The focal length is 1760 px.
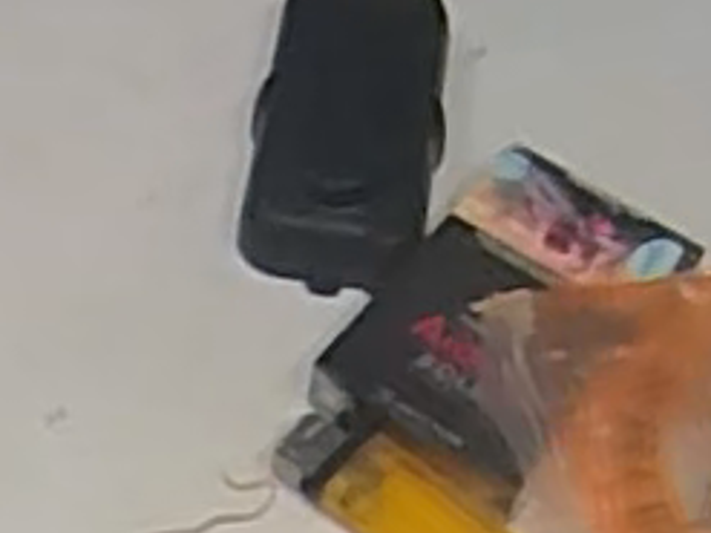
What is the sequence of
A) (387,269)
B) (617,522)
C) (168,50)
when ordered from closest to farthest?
1. (617,522)
2. (387,269)
3. (168,50)

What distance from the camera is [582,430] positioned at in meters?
0.429

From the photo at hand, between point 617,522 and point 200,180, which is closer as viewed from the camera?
point 617,522

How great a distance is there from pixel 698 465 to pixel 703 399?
0.057 feet

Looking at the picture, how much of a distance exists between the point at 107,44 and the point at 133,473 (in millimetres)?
153

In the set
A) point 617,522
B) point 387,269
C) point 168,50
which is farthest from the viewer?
point 168,50

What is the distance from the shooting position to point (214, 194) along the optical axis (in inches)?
19.32

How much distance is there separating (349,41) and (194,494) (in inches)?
5.86

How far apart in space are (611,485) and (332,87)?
5.79 inches

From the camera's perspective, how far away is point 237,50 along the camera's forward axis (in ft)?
1.718

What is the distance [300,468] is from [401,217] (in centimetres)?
7.9

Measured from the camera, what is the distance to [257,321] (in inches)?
18.43

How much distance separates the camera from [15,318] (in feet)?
1.528

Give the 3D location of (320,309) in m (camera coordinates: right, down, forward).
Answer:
(-0.009, 0.012, 0.471)

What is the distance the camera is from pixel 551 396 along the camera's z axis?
432mm

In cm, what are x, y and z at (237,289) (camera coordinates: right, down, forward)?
(-3.2, 0.6, 47.5)

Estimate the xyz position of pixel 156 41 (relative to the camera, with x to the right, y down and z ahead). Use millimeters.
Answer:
(-60, -68, 532)

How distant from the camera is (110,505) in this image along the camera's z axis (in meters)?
0.431

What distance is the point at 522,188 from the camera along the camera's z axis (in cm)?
47.7

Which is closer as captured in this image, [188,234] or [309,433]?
[309,433]

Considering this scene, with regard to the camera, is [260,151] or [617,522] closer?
[617,522]

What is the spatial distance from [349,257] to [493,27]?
10.5cm

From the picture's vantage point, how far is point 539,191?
0.476 meters
